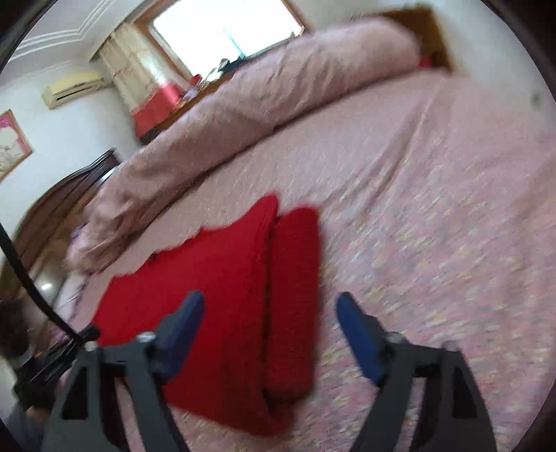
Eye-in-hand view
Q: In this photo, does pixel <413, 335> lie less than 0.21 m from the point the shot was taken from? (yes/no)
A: Yes
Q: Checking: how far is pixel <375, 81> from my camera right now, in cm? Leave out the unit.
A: 36.7
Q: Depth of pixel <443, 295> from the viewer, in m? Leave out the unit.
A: 0.097
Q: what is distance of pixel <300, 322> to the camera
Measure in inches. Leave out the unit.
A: 5.1
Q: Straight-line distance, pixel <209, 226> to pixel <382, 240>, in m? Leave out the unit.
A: 0.268
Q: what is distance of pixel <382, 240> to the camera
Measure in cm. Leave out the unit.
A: 15.0
